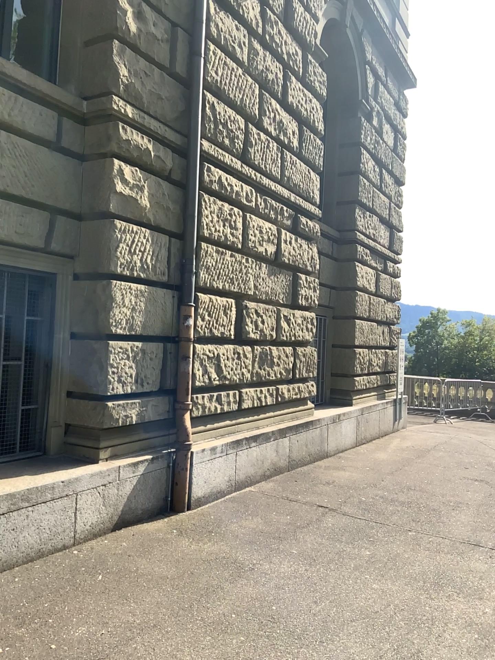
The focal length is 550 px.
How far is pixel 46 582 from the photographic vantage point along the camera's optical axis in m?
3.44

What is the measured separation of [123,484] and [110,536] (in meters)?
0.40

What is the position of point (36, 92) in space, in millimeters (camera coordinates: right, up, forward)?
(-1645, 1798, 4312)

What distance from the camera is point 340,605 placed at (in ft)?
11.5

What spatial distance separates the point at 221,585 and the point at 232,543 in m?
0.71

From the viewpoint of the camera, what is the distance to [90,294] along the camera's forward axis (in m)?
4.68

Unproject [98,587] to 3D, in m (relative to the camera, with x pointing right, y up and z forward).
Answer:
(-0.93, -1.65, 3.44)

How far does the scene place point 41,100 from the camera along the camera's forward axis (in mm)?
4352

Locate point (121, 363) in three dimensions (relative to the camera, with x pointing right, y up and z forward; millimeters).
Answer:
(-1082, -352, 4762)

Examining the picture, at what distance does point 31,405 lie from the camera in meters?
4.51

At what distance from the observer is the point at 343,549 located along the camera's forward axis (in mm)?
4418

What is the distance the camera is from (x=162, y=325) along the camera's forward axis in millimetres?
4996

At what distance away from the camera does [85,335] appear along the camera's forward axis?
4637mm

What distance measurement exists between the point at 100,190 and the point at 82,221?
1.04ft

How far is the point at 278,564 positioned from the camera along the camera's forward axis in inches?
159

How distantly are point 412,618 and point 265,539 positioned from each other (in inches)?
57.7

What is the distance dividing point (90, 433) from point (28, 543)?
1.03m
